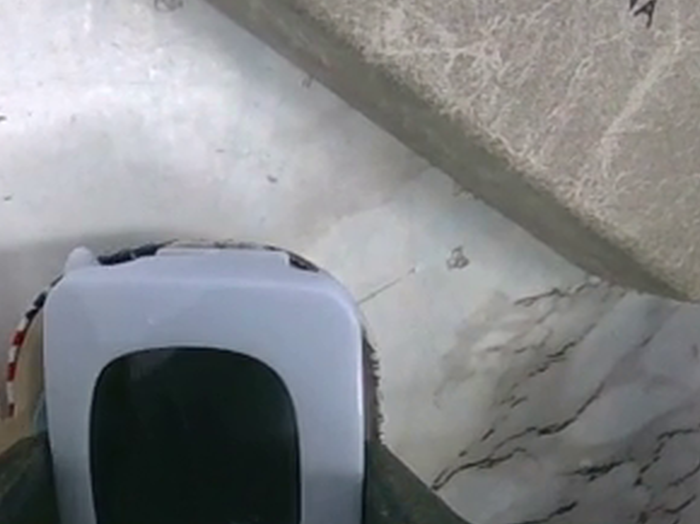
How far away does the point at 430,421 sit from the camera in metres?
0.193

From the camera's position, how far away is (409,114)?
0.506ft

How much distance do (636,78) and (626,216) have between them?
0.071 feet

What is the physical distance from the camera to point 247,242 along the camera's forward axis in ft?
0.561

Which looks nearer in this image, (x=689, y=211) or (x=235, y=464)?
(x=235, y=464)

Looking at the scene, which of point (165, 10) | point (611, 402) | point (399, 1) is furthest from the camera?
point (611, 402)

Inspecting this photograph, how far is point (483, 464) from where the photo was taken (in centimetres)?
20.0

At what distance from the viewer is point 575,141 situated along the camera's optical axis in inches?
6.02

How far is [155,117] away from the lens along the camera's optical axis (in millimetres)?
161

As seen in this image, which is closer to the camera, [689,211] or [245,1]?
[245,1]

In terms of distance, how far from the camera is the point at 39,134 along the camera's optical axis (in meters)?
0.154

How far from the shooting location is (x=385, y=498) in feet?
0.378

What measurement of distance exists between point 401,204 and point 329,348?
0.211 ft

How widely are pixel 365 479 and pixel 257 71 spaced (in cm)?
7.6

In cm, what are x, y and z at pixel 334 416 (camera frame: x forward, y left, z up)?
(12.3, 0.2, -2.0)

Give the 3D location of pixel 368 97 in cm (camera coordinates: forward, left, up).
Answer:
(16.0, -0.3, 2.7)

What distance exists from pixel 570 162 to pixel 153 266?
0.069 metres

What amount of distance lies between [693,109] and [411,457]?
83mm

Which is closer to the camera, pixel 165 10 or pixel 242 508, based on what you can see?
pixel 242 508

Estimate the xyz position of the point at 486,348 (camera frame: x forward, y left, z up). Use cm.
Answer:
(19.5, -2.7, -1.8)

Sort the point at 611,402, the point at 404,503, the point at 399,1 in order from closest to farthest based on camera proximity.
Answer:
the point at 404,503 → the point at 399,1 → the point at 611,402

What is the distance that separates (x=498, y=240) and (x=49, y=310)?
0.098 m

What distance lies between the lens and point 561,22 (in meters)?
0.148
